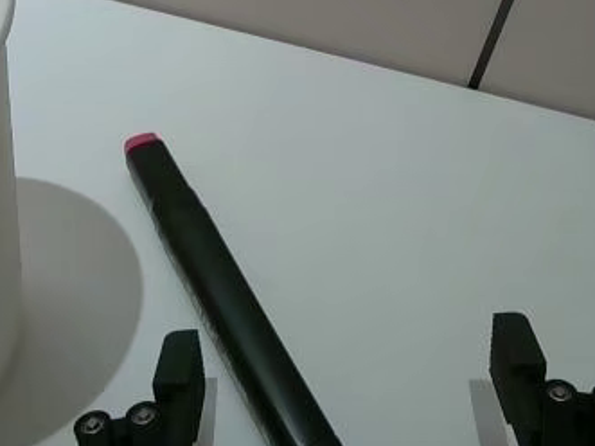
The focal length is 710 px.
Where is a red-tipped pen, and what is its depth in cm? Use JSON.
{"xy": [230, 304], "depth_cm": 20.0}
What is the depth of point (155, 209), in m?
0.227
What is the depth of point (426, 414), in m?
0.201
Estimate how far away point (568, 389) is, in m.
0.144
